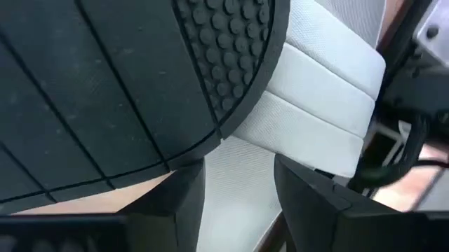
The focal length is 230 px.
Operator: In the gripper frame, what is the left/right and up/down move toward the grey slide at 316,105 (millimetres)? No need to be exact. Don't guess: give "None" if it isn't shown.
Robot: right 38, up 24
